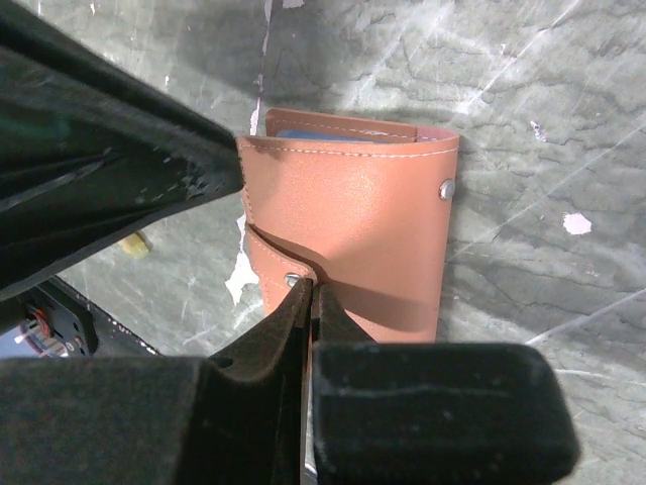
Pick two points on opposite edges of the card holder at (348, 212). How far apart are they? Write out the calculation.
Actual size ≈ 7.5 cm
Edge pixels: (246, 215), (446, 239)
Size in the image = √((446 - 246)² + (239 - 215)²) = 201 px
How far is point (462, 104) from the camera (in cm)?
11.6
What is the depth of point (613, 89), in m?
0.098
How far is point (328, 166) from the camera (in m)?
0.124
